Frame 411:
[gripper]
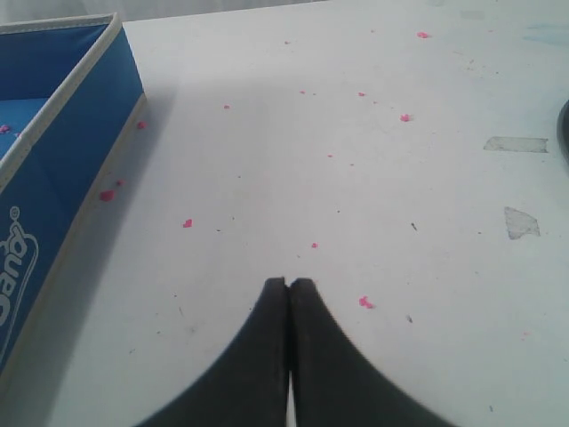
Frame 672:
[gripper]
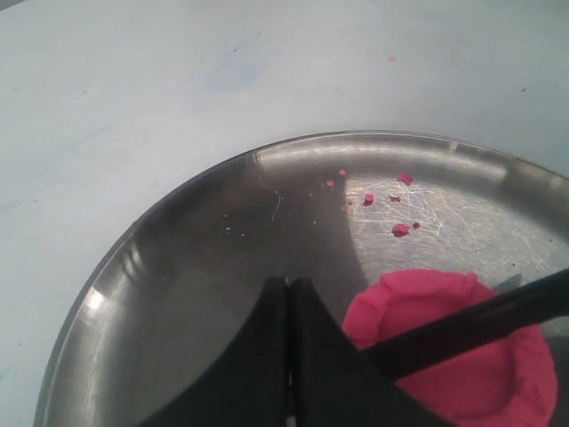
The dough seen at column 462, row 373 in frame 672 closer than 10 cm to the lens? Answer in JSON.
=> {"answer": false}
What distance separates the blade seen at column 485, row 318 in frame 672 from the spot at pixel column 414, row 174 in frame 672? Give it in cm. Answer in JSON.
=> {"answer_cm": 14.8}
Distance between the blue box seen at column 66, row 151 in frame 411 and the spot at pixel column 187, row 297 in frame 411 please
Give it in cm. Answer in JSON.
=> {"answer_cm": 14.5}
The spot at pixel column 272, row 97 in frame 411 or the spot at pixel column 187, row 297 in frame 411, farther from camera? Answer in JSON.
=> {"answer": "spot at pixel column 272, row 97 in frame 411"}
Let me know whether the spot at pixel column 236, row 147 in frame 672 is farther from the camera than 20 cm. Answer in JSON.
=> {"answer": true}
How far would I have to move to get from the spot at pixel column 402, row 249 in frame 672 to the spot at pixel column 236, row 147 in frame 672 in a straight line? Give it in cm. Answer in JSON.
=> {"answer_cm": 12.5}
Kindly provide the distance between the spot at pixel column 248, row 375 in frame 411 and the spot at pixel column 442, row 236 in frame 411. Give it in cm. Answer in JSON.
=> {"answer_cm": 26.5}
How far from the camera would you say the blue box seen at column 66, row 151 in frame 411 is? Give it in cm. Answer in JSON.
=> {"answer_cm": 32.7}
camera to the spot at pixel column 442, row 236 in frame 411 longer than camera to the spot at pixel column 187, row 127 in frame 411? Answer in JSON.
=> {"answer": false}
